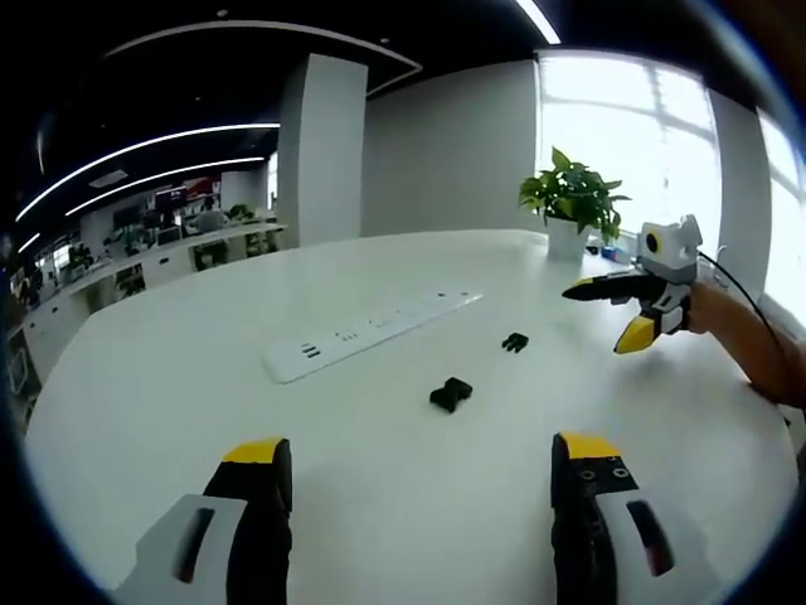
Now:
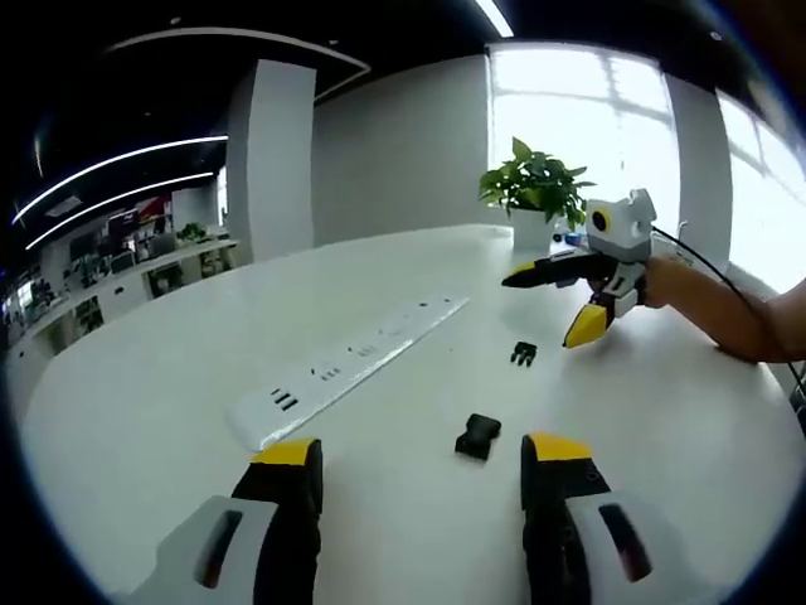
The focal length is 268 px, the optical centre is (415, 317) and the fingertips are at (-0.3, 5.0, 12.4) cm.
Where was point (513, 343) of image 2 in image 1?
[509, 333]
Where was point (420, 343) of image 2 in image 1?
[430, 324]
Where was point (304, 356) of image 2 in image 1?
[333, 323]
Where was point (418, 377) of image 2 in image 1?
[420, 348]
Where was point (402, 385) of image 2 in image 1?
[405, 351]
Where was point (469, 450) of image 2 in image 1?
[440, 400]
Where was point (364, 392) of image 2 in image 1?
[374, 352]
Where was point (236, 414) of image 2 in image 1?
[268, 355]
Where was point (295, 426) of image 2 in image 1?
[315, 369]
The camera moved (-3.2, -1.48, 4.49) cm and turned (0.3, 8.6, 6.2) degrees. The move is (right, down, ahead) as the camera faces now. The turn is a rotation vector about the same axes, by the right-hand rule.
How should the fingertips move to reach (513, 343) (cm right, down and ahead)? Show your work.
In image 1: (509, 333)
Lens distortion: small
Corrected for the turn = (509, 333) rotated by (-0.3, -8.6, -6.2) degrees = (467, 326)
Shift in x = 467 - 513 = -46 px
Pixels from centre = 467 - 415 = 52 px
Depth = (focal length · move right - pixels from centre · move ahead) / shift = (268 · (-3.2) - 52 · 4.49) / (-46) = (-857.6 - 233.48) / (-46) = -1091.08 / (-46) = 23.7 cm
Right of the camera ≈ 9.1 cm
Down from the camera ≈ 2.4 cm
Offset = (right, down, depth) - fingertips = (9.1, 2.4, 23.7) - (-0.3, 5.0, 12.4) = (9.4, -2.6, 11.3) cm
Would closing now pinch that exact spot? no
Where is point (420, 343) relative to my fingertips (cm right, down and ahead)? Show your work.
In image 1: (430, 324)
Lens distortion: small
Corrected for the turn = (430, 324) rotated by (-0.3, -8.6, -6.2) degrees = (391, 326)
Shift in x = 391 - 420 = -29 px
Pixels from centre = 391 - 415 = -24 px
Depth = (focal length · move right - pixels from centre · move ahead) / shift = (268 · (-3.2) - (-24) · 4.49) / (-29) = (-857.6 - (-107.76)) / (-29) = -749.84 / (-29) = 25.9 cm
Right of the camera = (x - centre x) · depth / focal length = (420 - 415) · 25.9 / 268 = 0.5 cm
Down from the camera = (y - centre y) · depth / focal length = (343 - 317) · 25.9 / 268 = 2.5 cm
Offset = (right, down, depth) - fingertips = (0.5, 2.5, 25.9) - (-0.3, 5.0, 12.4) = (0.8, -2.5, 13.5) cm
Would closing now pinch that exact spot? no
